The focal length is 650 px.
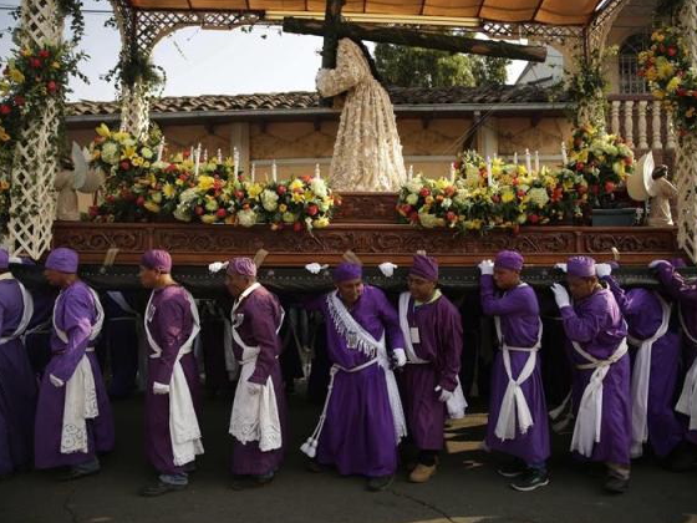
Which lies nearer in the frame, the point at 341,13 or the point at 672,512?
the point at 672,512

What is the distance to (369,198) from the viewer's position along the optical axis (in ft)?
21.8

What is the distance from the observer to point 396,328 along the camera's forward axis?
5524 millimetres

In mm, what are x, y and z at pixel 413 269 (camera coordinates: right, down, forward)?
(545, 67, 5371)

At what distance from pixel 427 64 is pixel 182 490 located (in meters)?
16.1

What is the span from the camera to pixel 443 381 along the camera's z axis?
535cm

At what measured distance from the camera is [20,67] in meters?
5.94

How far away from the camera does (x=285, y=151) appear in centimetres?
1347

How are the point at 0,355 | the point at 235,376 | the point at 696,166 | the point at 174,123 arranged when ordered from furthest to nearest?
the point at 174,123 → the point at 235,376 → the point at 696,166 → the point at 0,355

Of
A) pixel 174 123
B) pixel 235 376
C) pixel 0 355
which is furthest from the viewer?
pixel 174 123

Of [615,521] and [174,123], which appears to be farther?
[174,123]

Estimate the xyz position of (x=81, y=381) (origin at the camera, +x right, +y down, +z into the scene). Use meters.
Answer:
(-2.20, 0.99, 5.33)

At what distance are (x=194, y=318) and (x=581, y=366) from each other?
326 centimetres

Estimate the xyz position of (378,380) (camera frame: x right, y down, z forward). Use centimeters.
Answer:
(26, 99, 539)

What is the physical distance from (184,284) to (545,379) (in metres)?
4.27

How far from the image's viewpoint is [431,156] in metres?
13.3

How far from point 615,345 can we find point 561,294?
1.95ft

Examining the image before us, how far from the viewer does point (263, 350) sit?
5.16 meters

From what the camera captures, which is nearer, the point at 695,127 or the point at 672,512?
the point at 672,512

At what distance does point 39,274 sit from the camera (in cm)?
575

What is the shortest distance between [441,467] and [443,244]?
2.06m

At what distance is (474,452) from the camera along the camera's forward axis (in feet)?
20.1

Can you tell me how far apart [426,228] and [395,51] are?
14.2 meters
